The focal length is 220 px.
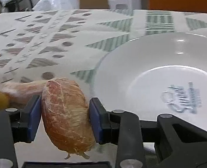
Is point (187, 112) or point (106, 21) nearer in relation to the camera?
point (187, 112)

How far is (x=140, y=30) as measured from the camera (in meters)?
0.399

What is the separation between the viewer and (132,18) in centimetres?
45.5

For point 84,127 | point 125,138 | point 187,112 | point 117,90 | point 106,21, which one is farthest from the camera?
point 106,21

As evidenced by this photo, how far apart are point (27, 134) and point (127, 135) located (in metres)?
0.044

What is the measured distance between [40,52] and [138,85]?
189 mm

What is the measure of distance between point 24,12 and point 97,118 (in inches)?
21.72

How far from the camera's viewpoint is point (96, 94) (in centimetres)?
23.0

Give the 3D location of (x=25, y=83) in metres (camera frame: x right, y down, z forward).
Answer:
(-0.108, 0.001, 0.293)

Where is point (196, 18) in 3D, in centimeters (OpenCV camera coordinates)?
(20.2, -13.0, 42.7)

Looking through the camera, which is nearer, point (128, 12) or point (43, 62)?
point (43, 62)

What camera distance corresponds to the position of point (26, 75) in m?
0.323

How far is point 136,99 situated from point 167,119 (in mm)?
171

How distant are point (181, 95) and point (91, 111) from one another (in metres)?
0.174

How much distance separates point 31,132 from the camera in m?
0.095

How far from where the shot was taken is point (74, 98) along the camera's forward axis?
131 mm

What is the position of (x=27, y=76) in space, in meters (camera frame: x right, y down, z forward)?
(-0.115, -0.011, 0.323)

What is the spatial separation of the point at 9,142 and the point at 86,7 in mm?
1780

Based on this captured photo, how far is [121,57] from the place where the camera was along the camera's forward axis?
29.3cm

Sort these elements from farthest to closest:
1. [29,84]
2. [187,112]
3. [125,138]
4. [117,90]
1. [29,84]
2. [117,90]
3. [187,112]
4. [125,138]

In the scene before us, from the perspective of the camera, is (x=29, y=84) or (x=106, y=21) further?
(x=106, y=21)

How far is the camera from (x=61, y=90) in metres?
0.134

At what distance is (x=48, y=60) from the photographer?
0.343 metres
